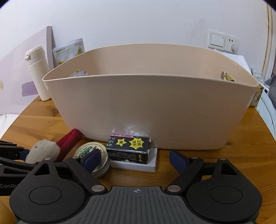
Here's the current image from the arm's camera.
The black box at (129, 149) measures 3 centimetres across.
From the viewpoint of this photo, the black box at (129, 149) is 14 centimetres away.
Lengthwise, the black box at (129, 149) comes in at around 5 centimetres.
